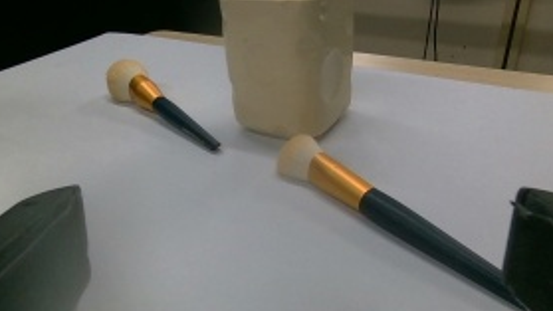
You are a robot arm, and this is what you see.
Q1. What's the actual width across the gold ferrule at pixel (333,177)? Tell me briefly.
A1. Around 2.0 cm, I'd say.

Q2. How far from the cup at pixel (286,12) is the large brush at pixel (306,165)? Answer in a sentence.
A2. It comes to 10.0 cm.

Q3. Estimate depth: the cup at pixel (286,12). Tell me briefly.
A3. Estimated at 27.8 cm.

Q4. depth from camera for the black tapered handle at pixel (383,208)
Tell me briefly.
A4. 23.9 cm or so.

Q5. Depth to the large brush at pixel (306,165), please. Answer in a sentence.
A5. The depth is 28.2 cm.

